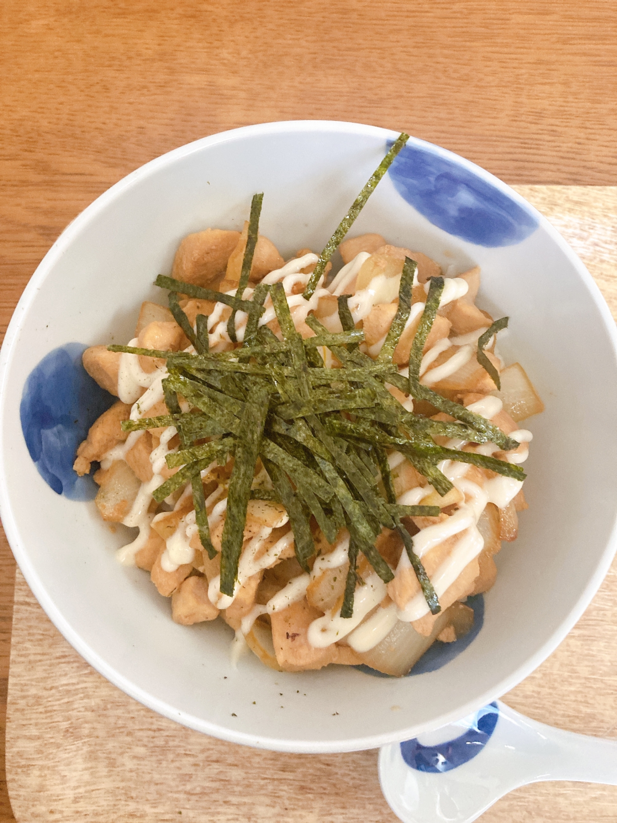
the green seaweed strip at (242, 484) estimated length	2.1 inches.
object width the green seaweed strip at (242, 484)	0.2 inches.
